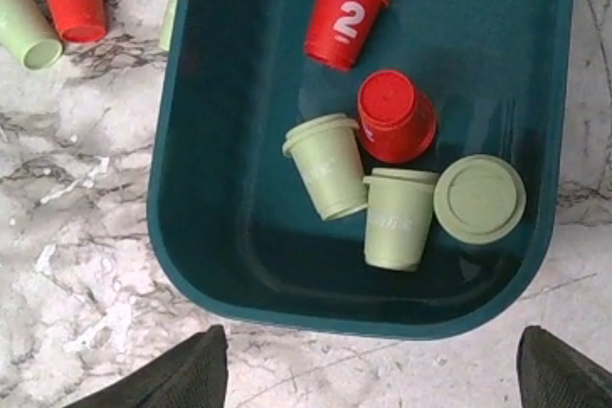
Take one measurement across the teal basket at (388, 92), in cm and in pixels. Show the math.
Real size ≈ 16.3 cm
Endpoints: (167, 75), (562, 107)
Size in the image = √((562 − 167)² + (107 − 75)²) = 396 px
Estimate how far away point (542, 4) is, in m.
0.306
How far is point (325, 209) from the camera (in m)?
0.295
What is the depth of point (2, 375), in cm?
35.3
